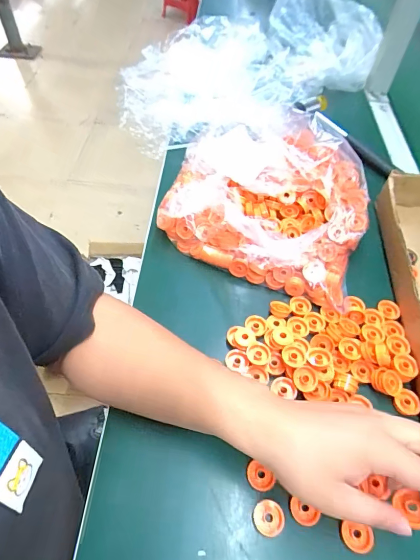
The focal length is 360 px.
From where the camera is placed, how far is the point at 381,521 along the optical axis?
255 mm

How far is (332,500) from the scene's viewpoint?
251 millimetres

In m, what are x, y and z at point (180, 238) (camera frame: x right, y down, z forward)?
(-0.040, -0.056, 0.487)

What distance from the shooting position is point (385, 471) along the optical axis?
0.245m

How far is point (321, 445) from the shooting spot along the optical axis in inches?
10.07

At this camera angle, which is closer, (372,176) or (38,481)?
(38,481)

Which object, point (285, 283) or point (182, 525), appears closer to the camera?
point (182, 525)

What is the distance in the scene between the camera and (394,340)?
414 mm

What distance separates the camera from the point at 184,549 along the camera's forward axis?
30.6cm

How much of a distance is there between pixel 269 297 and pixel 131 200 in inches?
51.28

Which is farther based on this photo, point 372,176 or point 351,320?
point 372,176

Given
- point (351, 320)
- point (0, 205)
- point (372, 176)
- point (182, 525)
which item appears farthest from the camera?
point (372, 176)

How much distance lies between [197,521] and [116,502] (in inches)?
2.91

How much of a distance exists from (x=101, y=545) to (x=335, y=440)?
0.705 ft

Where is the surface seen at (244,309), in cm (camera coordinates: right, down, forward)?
(4.3, 3.7, 45.2)

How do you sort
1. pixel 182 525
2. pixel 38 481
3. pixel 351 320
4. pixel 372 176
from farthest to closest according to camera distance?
pixel 372 176 > pixel 351 320 > pixel 182 525 > pixel 38 481

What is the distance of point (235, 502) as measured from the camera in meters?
0.327

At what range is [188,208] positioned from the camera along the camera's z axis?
482 millimetres

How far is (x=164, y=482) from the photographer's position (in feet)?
1.101

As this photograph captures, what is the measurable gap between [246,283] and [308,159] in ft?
0.616

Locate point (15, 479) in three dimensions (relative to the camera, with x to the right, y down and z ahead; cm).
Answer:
(-13.2, 13.5, 24.5)

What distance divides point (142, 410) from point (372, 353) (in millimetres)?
253

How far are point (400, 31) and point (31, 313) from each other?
34.70 inches
